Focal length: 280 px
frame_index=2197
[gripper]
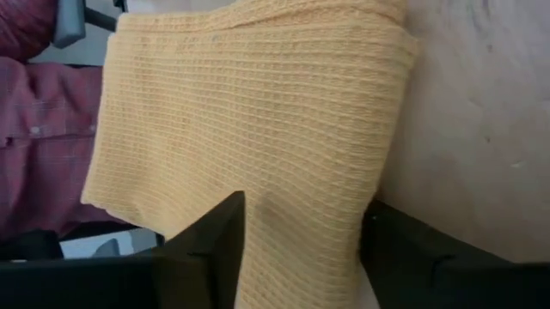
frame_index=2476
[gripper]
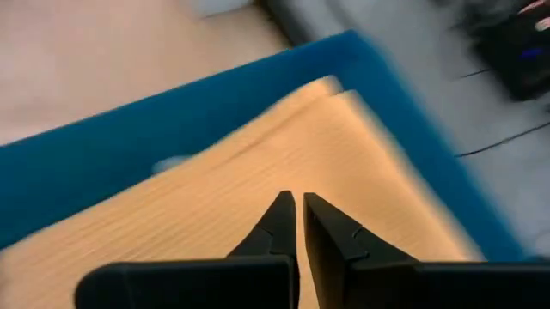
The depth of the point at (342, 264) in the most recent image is 6.3 cm.
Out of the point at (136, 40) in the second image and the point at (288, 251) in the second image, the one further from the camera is the point at (136, 40) in the second image.
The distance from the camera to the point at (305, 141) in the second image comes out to 14.4 cm.
